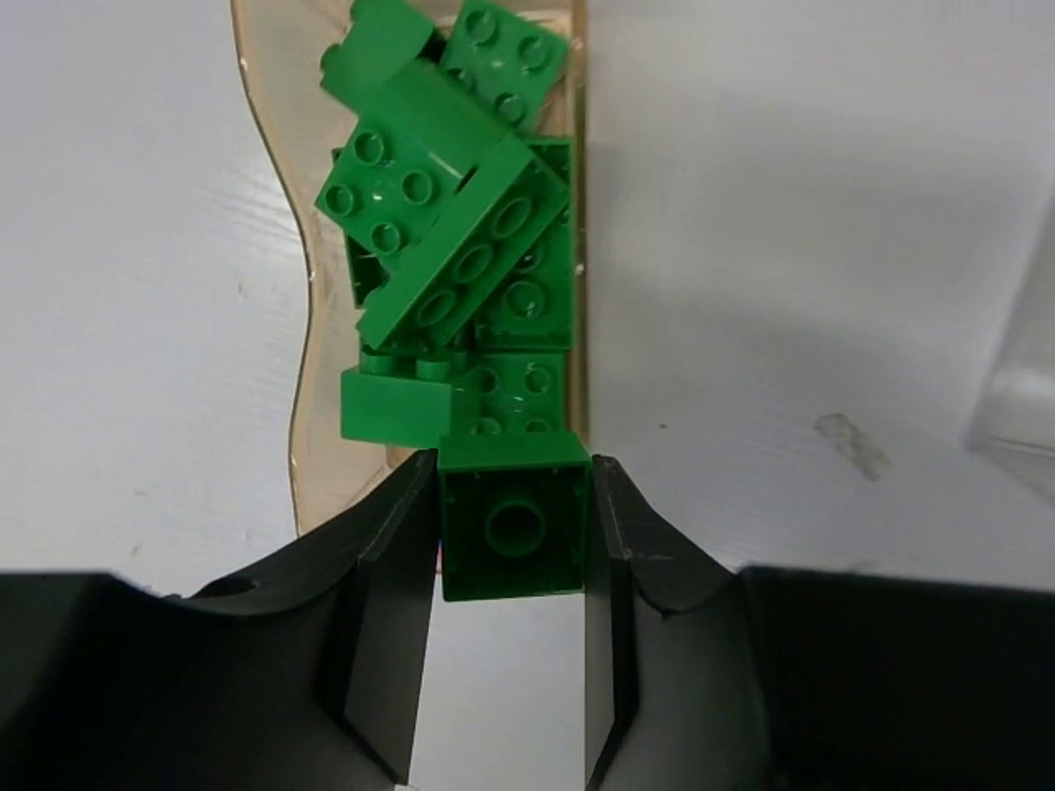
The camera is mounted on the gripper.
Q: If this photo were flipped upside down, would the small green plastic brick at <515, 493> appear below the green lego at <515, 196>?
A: No
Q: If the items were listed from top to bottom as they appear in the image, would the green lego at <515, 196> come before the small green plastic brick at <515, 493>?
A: Yes
